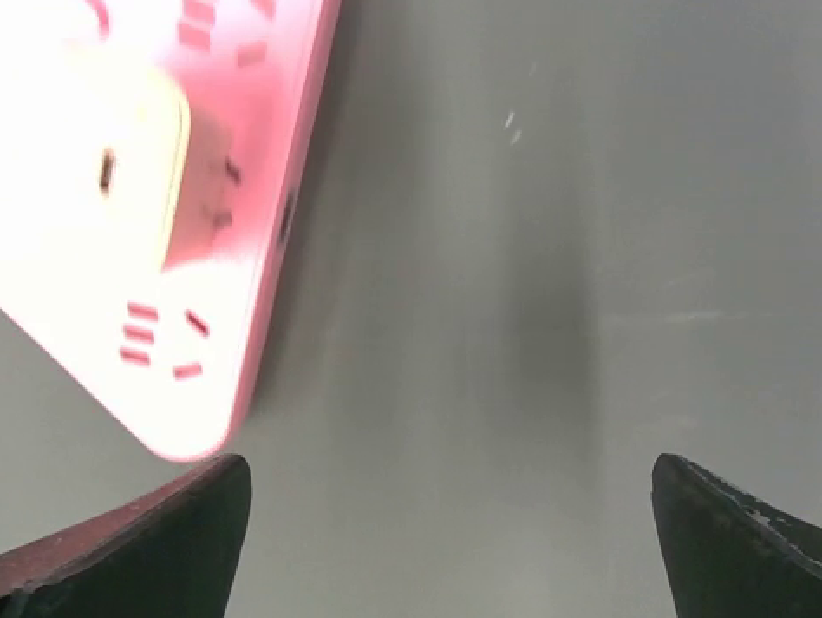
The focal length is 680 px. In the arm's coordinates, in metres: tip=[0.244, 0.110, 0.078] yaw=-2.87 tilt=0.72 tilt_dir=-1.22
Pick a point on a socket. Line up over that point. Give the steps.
Socket: at (33, 285)
Where the gripper would land: (467, 409)
Gap right in the picture ≈ -0.111 m
Gap up in the picture ≈ 0.038 m
Picture right, in the arm's axes = (cos(yaw), sin(yaw)) = (cos(-2.87), sin(-2.87)) = (-0.963, -0.268)
Picture up, in the arm's axes = (-sin(yaw), cos(yaw)) = (0.268, -0.963)
Move = gap right × picture right + gap up × picture up = -0.111 × (-0.963, -0.268) + 0.038 × (0.268, -0.963) = (0.117, -0.007) m
Goal = tip + move = (0.244, 0.110) + (0.117, -0.007) = (0.361, 0.103) m
Length of the move = √(0.117² + (-0.007)²) = 0.117 m
Lined up already (within 0.02 m)? 0.117 ≥ 0.02, so no
